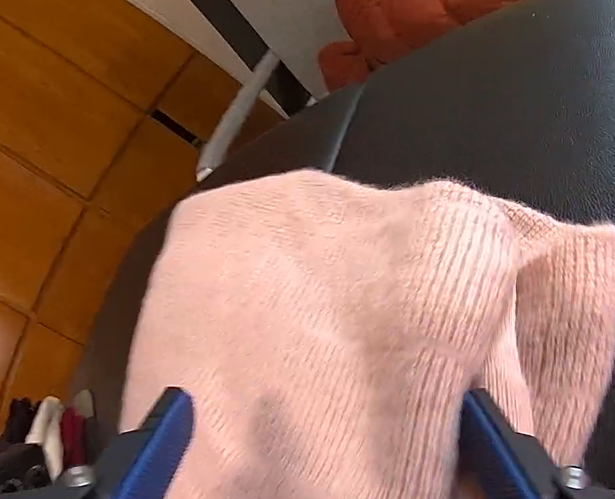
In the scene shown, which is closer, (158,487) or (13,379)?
(158,487)

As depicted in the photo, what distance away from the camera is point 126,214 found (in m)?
1.23

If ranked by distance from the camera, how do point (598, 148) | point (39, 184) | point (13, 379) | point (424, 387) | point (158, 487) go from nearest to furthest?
point (158, 487)
point (424, 387)
point (598, 148)
point (13, 379)
point (39, 184)

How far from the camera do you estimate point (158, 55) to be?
1379mm

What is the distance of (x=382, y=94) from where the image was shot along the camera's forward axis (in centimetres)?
36.9

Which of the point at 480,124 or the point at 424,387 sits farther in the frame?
the point at 480,124

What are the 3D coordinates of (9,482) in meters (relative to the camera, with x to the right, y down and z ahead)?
(-0.195, 0.144, 0.180)

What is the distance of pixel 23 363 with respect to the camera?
3.082 feet

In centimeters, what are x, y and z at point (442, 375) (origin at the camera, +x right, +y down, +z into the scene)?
(3.6, 3.3, 10.2)

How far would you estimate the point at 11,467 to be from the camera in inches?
7.38

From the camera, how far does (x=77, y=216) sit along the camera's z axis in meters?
1.13

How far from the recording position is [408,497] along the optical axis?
0.09 meters

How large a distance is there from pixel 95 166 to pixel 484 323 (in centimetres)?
133.7

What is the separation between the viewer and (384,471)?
0.331 ft

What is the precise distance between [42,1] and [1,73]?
0.35 metres

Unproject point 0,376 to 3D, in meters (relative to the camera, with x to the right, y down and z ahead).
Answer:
(-0.876, 0.337, 0.885)

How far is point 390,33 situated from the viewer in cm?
54.5

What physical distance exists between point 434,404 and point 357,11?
65.9 cm

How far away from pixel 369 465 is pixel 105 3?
1.74 meters

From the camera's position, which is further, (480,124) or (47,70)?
(47,70)

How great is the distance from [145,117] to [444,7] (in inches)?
45.38

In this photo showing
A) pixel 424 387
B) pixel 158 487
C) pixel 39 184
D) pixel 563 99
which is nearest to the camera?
pixel 158 487

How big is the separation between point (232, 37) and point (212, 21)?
9.4 cm
